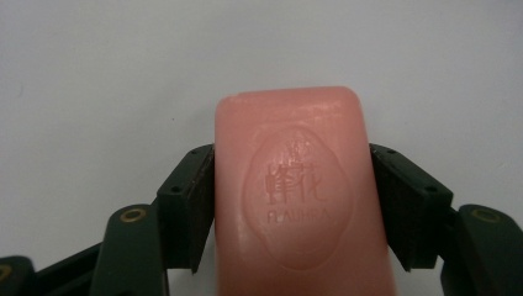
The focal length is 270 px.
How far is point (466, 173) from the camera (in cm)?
10.8
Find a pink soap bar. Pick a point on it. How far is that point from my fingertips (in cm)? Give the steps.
Where the fingertips would meet: pixel (284, 165), depth ≈ 11.4 cm
Pink soap bar: pixel (302, 242), depth ≈ 7.4 cm
Forward = object depth - fingertip depth = 7.4 - 11.4 = -4.0 cm
Right of the fingertips ≈ 0.2 cm
Down from the fingertips ≈ 1.8 cm
Total distance = √(forward² + right² + down²) = √((-4.0)² + 0.2² + 1.8²) = 4.4 cm
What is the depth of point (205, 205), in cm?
7.9
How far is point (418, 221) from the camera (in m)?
0.067
